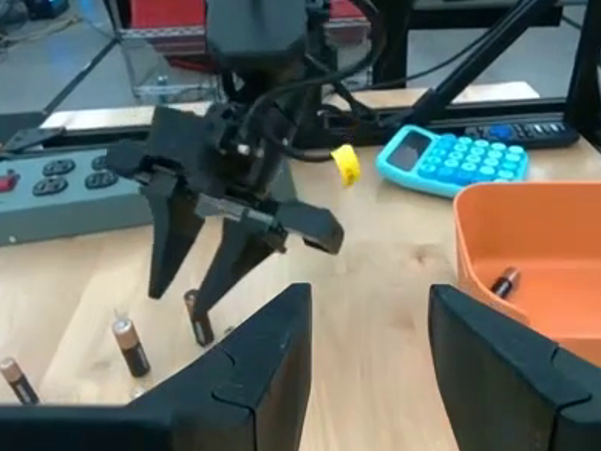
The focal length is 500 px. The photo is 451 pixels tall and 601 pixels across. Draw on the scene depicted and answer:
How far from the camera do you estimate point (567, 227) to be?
42.6 centimetres

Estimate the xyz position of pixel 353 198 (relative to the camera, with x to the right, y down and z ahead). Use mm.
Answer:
(58, -29, 539)

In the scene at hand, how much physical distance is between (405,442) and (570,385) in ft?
0.918

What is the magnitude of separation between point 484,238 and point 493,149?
157 mm

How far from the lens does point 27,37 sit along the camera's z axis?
13.917 feet

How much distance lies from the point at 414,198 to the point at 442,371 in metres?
0.448

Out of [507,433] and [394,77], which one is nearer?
[507,433]

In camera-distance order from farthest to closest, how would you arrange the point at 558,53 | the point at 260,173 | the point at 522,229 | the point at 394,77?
the point at 558,53, the point at 394,77, the point at 522,229, the point at 260,173

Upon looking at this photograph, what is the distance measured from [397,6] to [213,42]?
2.585ft

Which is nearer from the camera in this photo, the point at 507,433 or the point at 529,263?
the point at 507,433

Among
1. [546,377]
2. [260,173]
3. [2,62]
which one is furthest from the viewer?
[2,62]

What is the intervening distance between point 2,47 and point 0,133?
174.5cm

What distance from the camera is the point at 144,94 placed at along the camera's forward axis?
2.771 metres

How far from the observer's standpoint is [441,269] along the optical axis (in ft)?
1.440

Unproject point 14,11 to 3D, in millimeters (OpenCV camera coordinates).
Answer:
(-2560, -1926, 4609)

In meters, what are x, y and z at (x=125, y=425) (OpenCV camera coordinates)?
(-0.012, 0.014, 0.035)

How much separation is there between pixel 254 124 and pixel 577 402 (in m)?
0.289

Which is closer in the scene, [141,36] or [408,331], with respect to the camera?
[408,331]

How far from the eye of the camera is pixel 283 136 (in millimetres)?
351

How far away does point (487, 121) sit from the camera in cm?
63.4

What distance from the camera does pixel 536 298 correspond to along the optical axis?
39.8cm

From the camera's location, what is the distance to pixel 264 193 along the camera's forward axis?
1.150ft

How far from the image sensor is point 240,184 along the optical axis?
34.1 cm
